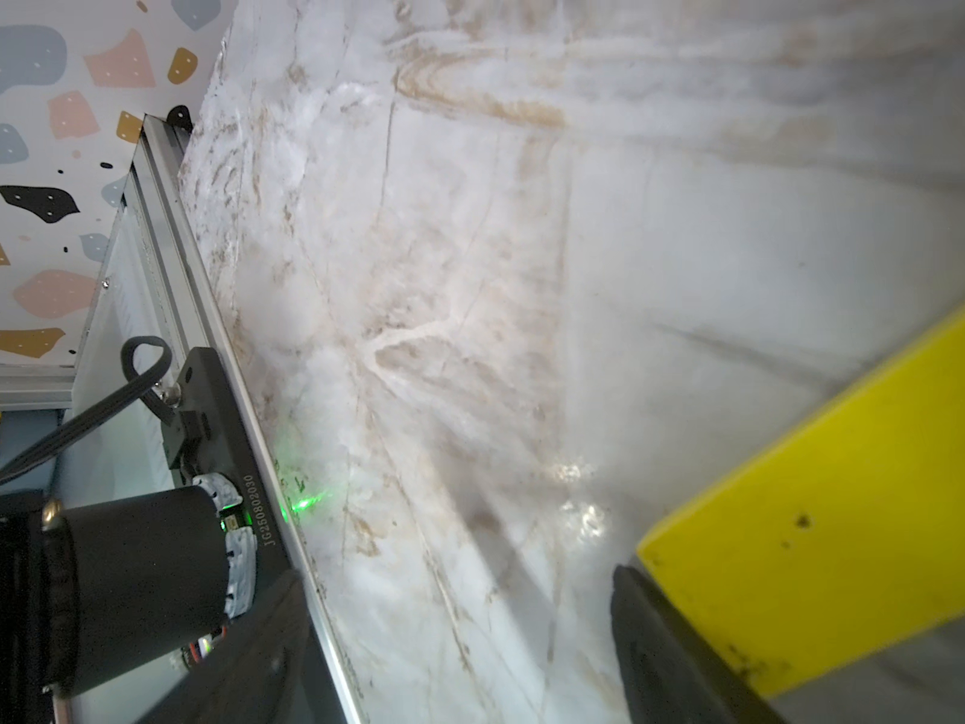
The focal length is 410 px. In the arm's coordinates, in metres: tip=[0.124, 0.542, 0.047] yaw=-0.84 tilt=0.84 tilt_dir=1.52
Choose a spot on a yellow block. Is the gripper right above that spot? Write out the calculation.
Yellow block: at (862, 476)
Going straight down, the gripper lands at: (517, 559)
Offset right in the picture ≈ 0.071 m
Offset up in the picture ≈ 0.031 m
Picture right, in the arm's axes = (cos(yaw), sin(yaw)) = (cos(-0.84), sin(-0.84)) = (0.667, -0.745)
Picture up, in the arm's axes = (-sin(yaw), cos(yaw)) = (0.745, 0.667)
Move = offset right · picture right + offset up · picture up = 0.071 · (0.667, -0.745) + 0.031 · (0.745, 0.667) = (0.070, -0.032) m
Goal = tip + move = (0.124, 0.542) + (0.070, -0.032) = (0.194, 0.510) m
Length of the move = √(0.070² + (-0.032)²) = 0.077 m
Lined up (within 0.02 m)? 0.077 ≥ 0.02, so no
